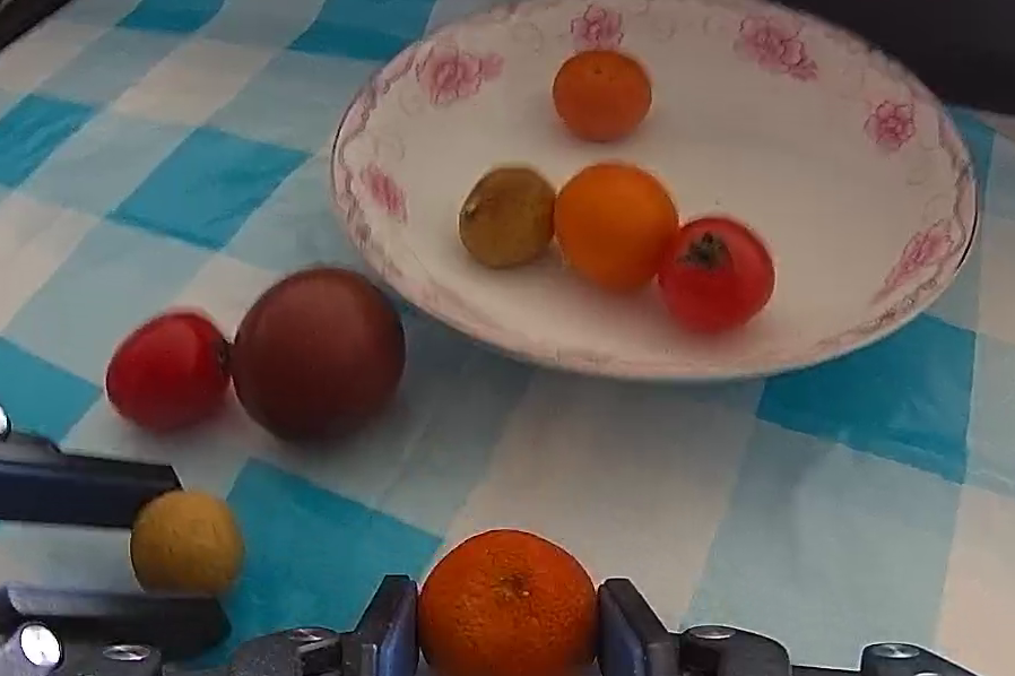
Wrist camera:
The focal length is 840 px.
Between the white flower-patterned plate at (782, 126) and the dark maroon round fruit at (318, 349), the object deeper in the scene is the white flower-patterned plate.
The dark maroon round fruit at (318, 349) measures 4.2 centimetres across.
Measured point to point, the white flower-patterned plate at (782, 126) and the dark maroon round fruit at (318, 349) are 17.0 centimetres apart.
